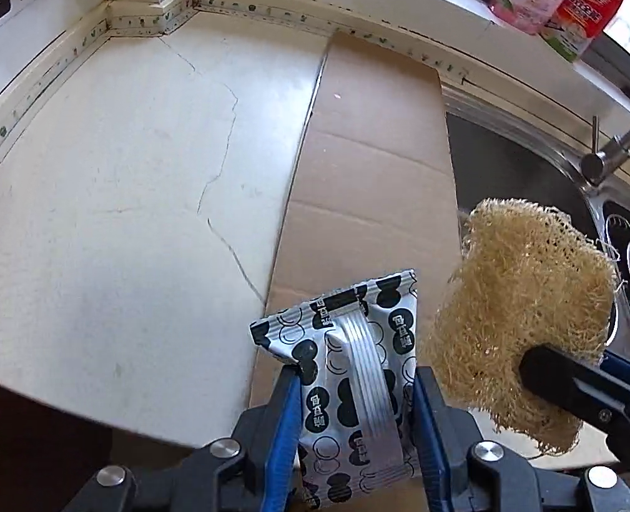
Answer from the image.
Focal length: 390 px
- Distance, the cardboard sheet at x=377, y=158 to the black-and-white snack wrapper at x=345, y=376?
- Approx. 30.1 cm.
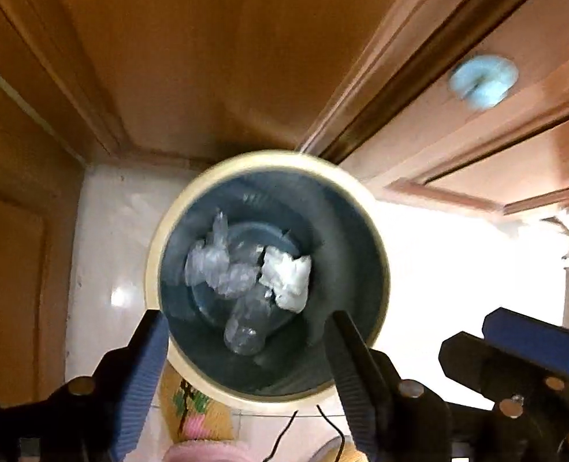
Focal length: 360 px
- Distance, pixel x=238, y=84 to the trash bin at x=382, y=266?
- Approx. 21.9 cm.
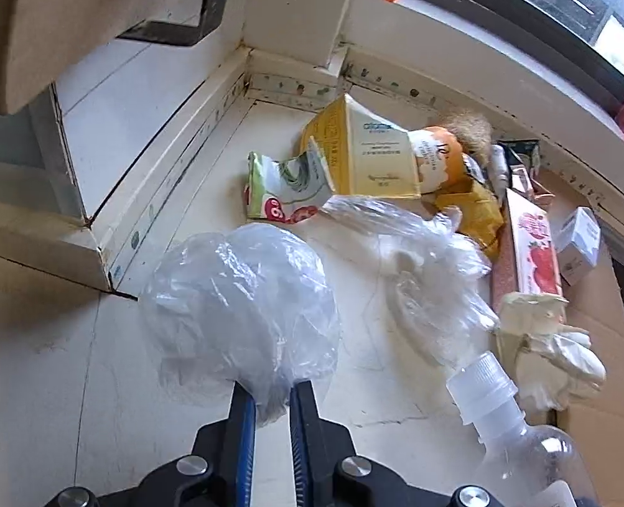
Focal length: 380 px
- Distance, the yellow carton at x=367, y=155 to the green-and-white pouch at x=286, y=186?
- Approx. 6.6 cm.
